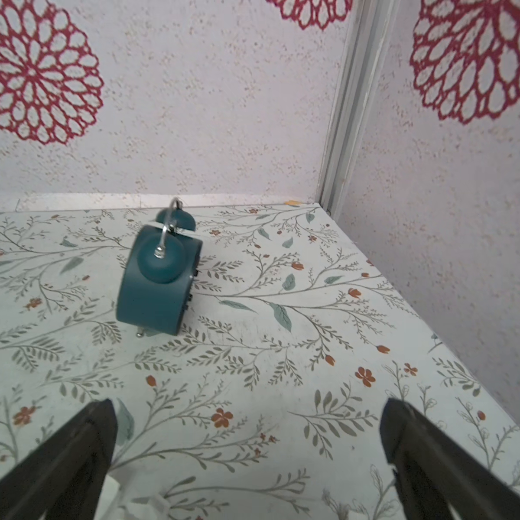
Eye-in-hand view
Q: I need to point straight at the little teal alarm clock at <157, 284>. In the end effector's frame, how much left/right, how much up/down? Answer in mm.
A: It's 76 millimetres to the left and 40 millimetres down in the gripper's frame.
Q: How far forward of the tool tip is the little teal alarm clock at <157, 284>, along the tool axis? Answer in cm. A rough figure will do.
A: Approx. 14 centimetres.
